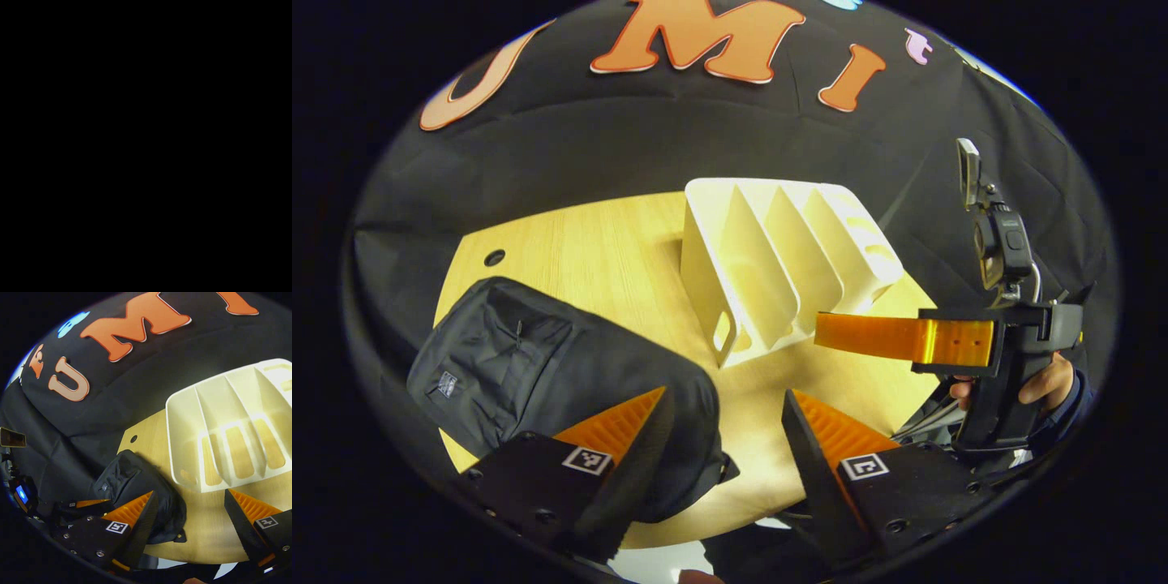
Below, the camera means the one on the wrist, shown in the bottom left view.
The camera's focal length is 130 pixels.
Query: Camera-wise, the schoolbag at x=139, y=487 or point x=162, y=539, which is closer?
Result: point x=162, y=539
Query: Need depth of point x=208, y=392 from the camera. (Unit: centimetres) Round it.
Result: 26
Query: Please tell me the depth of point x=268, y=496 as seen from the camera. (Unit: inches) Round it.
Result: 6
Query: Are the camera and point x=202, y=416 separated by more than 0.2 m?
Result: yes
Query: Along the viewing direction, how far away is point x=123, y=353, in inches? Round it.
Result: 16
